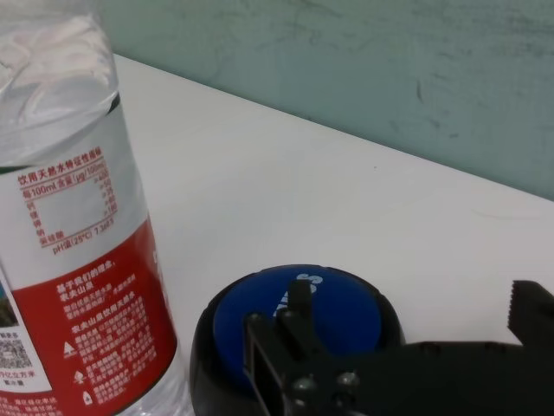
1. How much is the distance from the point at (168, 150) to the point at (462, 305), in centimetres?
28 centimetres.
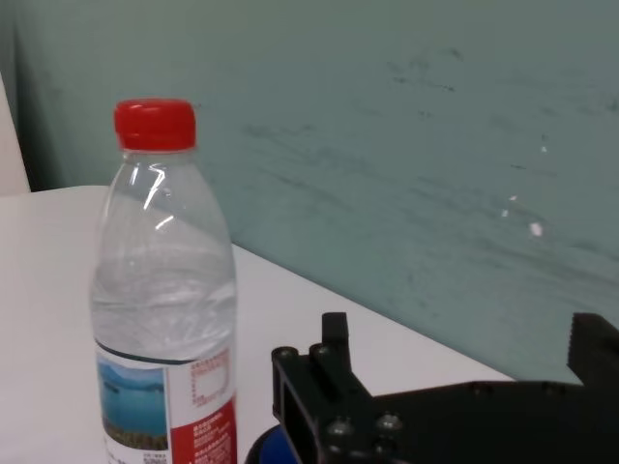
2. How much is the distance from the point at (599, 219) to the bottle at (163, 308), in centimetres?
30 centimetres.
